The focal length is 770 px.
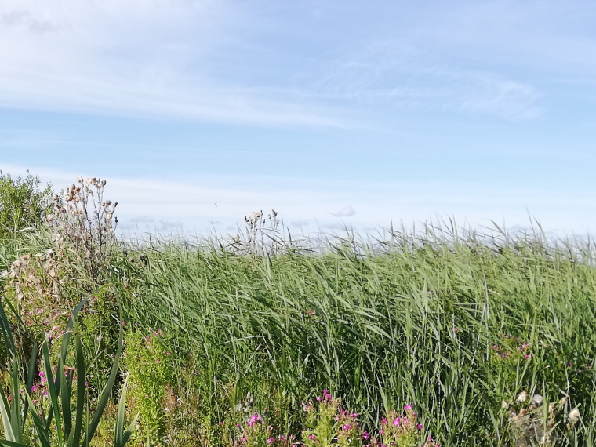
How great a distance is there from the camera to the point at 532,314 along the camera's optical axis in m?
4.20

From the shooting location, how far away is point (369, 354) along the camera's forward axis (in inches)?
151

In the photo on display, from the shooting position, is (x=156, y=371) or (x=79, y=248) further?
(x=79, y=248)

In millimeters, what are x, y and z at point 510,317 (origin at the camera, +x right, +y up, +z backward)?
(1040, -474, -4102)

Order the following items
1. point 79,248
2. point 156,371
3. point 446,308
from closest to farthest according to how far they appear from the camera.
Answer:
point 156,371 < point 446,308 < point 79,248

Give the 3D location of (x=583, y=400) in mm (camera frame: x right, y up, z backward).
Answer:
(1322, -838, -3934)

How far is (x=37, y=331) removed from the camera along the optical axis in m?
4.18

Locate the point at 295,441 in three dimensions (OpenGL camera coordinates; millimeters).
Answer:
(-20, -1041, -3720)

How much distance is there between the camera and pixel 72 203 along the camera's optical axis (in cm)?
530

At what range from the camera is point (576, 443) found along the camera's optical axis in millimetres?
3663

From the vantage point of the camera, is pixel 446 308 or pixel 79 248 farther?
pixel 79 248

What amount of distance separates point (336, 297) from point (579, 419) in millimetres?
1177

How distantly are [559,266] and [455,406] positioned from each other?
1901 mm

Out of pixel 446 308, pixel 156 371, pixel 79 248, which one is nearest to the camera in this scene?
pixel 156 371

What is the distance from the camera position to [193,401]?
11.8 ft

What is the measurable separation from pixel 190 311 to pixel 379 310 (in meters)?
1.02

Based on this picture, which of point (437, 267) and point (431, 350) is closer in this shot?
point (431, 350)

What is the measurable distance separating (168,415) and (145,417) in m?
0.23

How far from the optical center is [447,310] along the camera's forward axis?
416 cm

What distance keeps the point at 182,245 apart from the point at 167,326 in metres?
1.83

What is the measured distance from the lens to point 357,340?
152 inches

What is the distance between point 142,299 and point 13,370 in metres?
3.11

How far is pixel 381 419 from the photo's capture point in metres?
3.84
